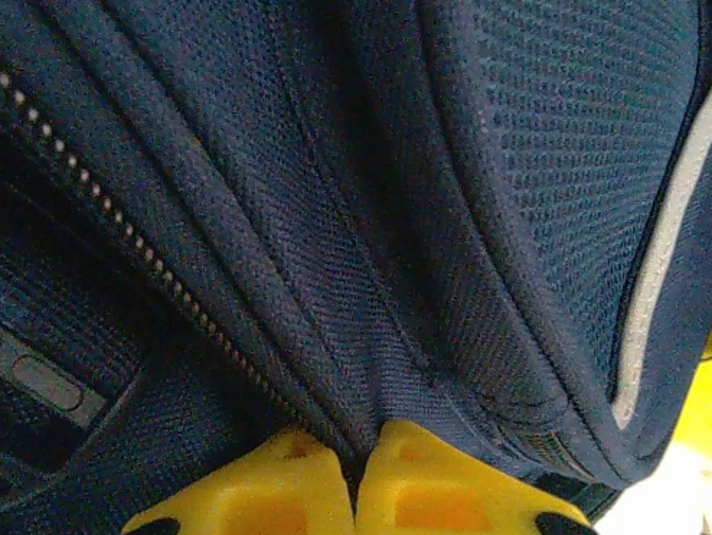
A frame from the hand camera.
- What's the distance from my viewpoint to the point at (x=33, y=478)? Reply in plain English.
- Measured from the camera, the point at (x=33, y=478) is 8.2 cm away.
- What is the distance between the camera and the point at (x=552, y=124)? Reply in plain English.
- The range from the camera to the point at (x=552, y=124) is 9.5 cm.
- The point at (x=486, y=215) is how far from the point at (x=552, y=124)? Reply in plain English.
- The Euclidean distance from the point at (x=552, y=124) to the point at (x=486, y=215) measures 2.6 cm.
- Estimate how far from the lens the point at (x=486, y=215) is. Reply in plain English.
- In camera coordinates, the point at (x=486, y=215) has a depth of 8.2 cm.
